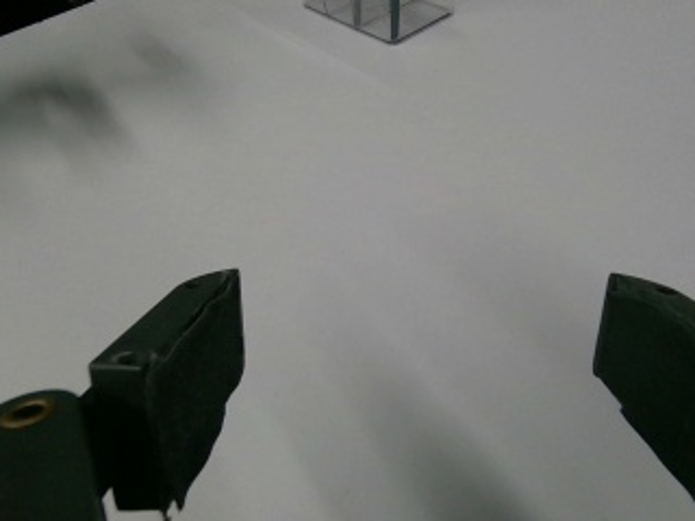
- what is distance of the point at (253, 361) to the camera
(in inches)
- About 7.4 in.
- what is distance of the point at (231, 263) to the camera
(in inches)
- About 8.9 in.
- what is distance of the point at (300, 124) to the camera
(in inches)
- About 11.2 in.
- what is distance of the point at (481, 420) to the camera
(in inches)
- About 6.0 in.
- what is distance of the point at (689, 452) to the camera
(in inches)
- About 2.7 in.
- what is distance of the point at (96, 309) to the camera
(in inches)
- About 9.0 in.
